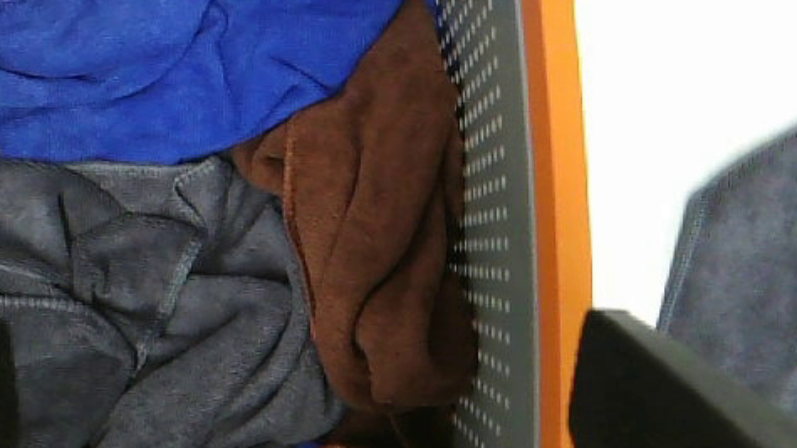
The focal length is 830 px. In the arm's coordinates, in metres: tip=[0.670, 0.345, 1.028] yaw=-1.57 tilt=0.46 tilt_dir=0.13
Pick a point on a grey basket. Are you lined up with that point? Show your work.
Grey basket: at (499, 210)
Where the gripper would land: (312, 280)
Offset right in the picture ≈ 0.064 m
Offset up in the picture ≈ 0.029 m
Picture right, in the arm's axes = (cos(yaw), sin(yaw)) = (cos(-1.57), sin(-1.57)) = (0.001, -1.000)
Picture up, in the arm's axes = (-sin(yaw), cos(yaw)) = (1.000, 0.001)
Move = offset right × picture right + offset up × picture up = 0.064 × (0.001, -1.000) + 0.029 × (1.000, 0.001) = (0.029, -0.064) m
New position = tip + move = (0.670, 0.345) + (0.029, -0.064) = (0.699, 0.281) m
Length of the move = √(0.029² + (-0.064)²) = 0.070 m
Lined up (within 0.02 m)? 0.070 ≥ 0.02, so no
